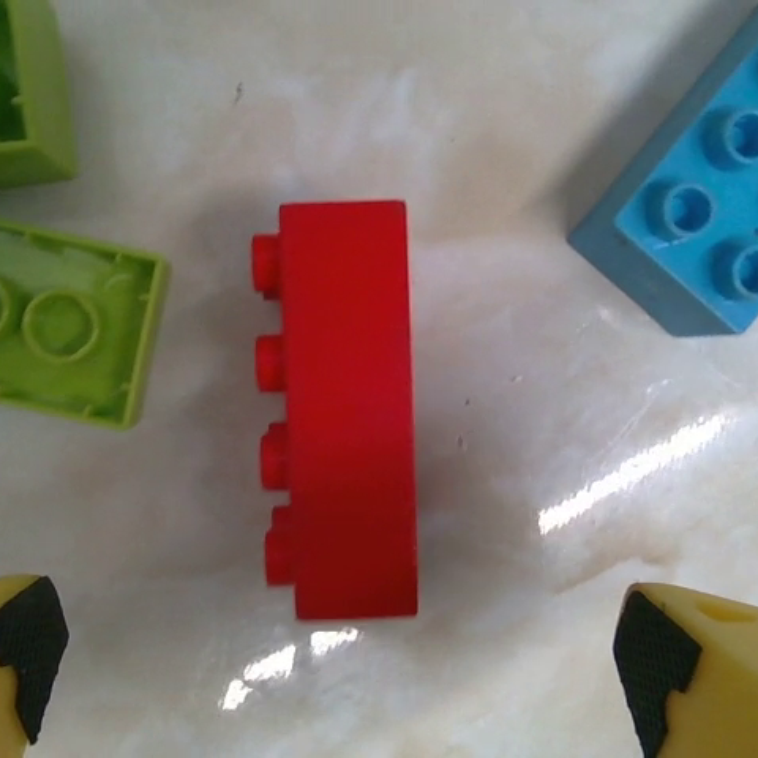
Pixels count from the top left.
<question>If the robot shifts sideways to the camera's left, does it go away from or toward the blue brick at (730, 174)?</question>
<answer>Away from.</answer>
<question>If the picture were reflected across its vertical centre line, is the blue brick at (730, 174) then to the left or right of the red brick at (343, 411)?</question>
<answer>Left.</answer>
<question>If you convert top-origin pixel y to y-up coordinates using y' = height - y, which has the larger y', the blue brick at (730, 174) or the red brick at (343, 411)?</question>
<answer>The blue brick.</answer>
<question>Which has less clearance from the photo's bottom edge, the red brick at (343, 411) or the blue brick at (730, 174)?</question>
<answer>The red brick.</answer>
